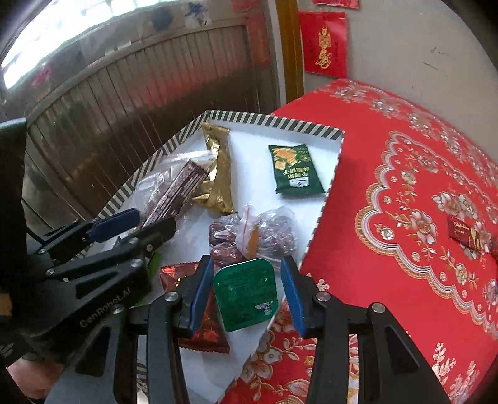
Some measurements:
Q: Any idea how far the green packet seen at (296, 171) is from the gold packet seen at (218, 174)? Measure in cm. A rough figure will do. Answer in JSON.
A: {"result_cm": 9}
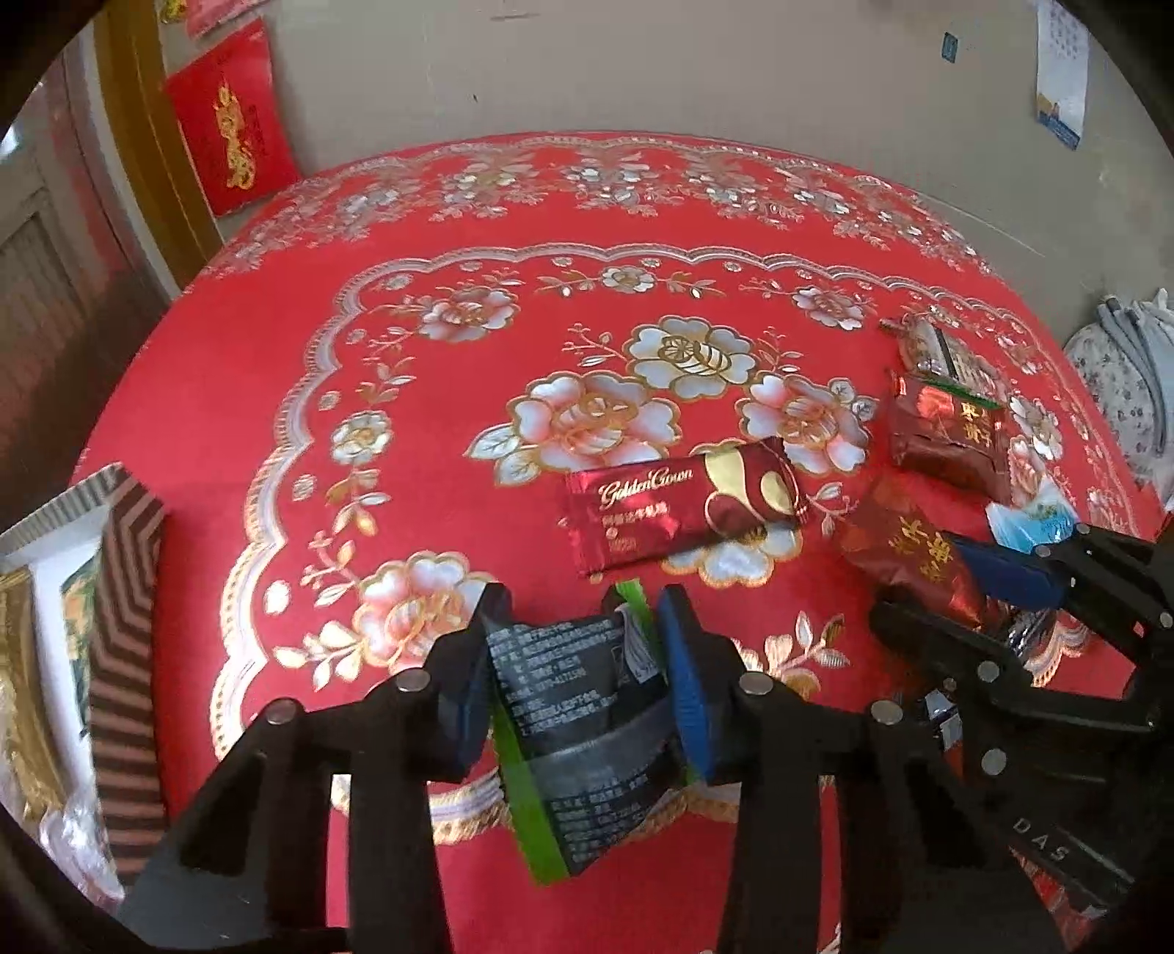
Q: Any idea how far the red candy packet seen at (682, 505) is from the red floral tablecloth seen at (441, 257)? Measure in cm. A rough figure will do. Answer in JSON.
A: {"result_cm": 21}
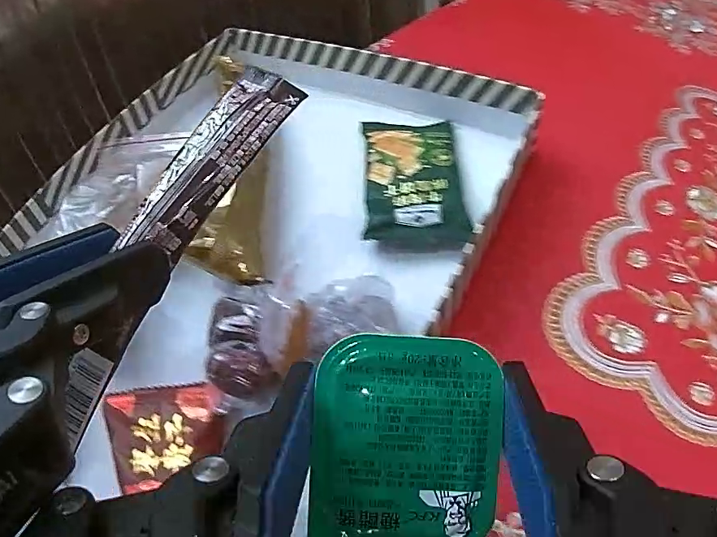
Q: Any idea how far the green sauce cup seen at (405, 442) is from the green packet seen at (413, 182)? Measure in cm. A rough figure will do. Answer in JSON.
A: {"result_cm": 16}
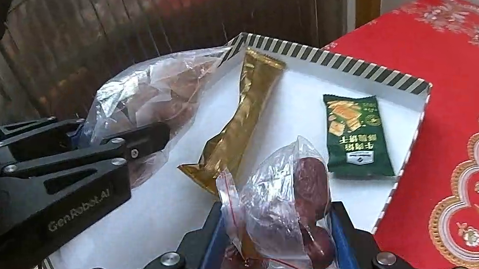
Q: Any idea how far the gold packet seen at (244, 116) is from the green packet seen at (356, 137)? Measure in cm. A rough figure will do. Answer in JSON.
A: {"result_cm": 9}
